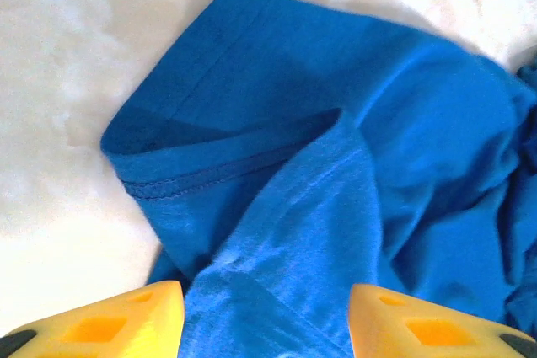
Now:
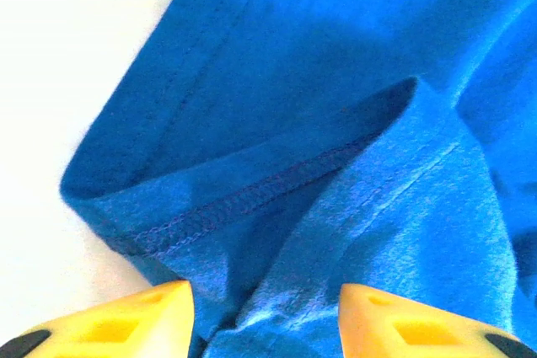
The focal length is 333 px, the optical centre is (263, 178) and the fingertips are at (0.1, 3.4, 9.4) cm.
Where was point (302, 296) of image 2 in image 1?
[257, 240]
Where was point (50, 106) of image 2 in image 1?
[92, 87]
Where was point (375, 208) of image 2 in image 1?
[308, 185]
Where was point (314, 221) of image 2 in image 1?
[271, 190]
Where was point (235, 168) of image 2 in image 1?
[217, 151]
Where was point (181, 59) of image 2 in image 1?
[187, 70]
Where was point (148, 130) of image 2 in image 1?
[159, 116]
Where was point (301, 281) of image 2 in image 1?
[257, 230]
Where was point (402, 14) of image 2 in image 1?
[333, 64]
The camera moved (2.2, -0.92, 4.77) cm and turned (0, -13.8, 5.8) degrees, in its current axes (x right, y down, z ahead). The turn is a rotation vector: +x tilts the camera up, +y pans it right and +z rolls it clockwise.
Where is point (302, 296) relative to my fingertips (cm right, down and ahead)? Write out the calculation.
In image 1: (257, 240)
Lens distortion: small
Corrected for the turn = (257, 240) rotated by (0, 13.8, -5.8) degrees = (345, 238)
Disparity in y = 238 - 296 = -58 px
Pixels from centre = 238 - 178 = 60 px
Depth = (focal length × move down - pixels from centre × move ahead) / disparity = (333 × (-0.92) - 60 × 4.77) / (-58) = (-306.36 - 286.2) / (-58) = -592.56 / (-58) = 10.2 cm
Right of the camera = (x - centre x) × depth / focal length = (302 - 263) × 10.2 / 333 = 1.2 cm
Down from the camera = (y - centre y) × depth / focal length = (296 - 178) × 10.2 / 333 = 3.6 cm
From the fingertips = (right, down, depth) - fingertips = (1.2, 3.6, 10.2) - (0.1, 3.4, 9.4) = (1.1, 0.2, 0.8) cm
Between the fingers? maybe
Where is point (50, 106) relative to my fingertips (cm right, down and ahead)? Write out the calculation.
In image 1: (92, 87)
Lens distortion: small
Corrected for the turn = (92, 87) rotated by (0, 13.8, -5.8) degrees = (176, 107)
Disparity in x = 176 - 50 = 126 px
Pixels from centre = 176 - 263 = -87 px
Depth = (focal length × move right - pixels from centre × move ahead) / disparity = (333 × 2.2 - (-87) × 4.77) / 126 = (732.6 - (-414.99)) / 126 = 1147.59 / 126 = 9.1 cm
Right of the camera = (x - centre x) × depth / focal length = (50 - 263) × 9.1 / 333 = -5.8 cm
Down from the camera = (y - centre y) × depth / focal length = (106 - 178) × 9.1 / 333 = -2.0 cm
From the fingertips = (right, down, depth) - fingertips = (-5.8, -2.0, 9.1) - (0.1, 3.4, 9.4) = (-5.9, -5.4, -0.3) cm
Between the fingers? no
